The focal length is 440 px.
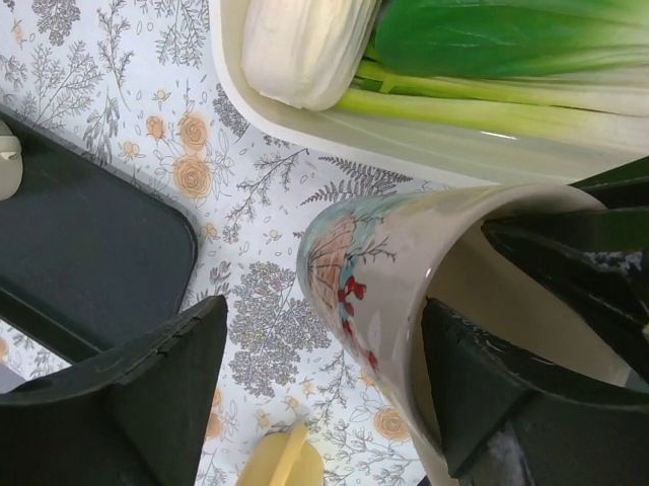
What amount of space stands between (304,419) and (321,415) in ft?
0.069

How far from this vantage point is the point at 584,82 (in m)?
0.261

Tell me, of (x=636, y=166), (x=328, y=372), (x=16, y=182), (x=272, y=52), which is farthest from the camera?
(x=16, y=182)

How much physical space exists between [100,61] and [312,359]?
0.341 metres

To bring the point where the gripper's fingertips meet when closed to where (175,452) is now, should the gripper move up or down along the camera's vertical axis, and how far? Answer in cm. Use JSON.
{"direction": "down", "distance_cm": 2.7}

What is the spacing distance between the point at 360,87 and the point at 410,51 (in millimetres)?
78

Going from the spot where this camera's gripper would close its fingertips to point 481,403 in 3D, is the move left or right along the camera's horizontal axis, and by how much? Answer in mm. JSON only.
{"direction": "right", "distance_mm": 32}

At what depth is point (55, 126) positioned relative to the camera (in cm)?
43.3

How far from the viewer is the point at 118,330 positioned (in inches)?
19.29

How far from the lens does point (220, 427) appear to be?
49.0cm

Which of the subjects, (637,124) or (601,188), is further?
(637,124)

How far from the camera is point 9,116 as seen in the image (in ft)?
1.392

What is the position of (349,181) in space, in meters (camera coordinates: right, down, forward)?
(0.021, -0.051, 0.361)

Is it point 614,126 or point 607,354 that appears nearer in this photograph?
point 607,354

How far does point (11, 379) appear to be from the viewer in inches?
23.29

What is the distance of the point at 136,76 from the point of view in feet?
1.281

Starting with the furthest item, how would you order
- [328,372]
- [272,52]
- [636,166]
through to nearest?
[328,372] → [272,52] → [636,166]

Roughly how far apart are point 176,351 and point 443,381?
6.8 centimetres

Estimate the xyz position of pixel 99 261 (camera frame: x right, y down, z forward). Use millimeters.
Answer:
(-241, 20, 467)

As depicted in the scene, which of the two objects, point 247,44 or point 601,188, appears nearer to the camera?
point 601,188

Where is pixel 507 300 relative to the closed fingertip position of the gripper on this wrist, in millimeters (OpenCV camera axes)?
(79, 4, 36)

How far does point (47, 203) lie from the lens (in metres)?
0.465

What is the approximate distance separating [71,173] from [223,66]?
0.256 meters

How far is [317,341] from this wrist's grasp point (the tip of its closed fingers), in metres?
0.278

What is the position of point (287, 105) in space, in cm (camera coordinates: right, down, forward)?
(-2.5, -9.3, 29.5)

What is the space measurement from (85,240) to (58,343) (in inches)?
5.41

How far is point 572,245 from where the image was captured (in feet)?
0.399
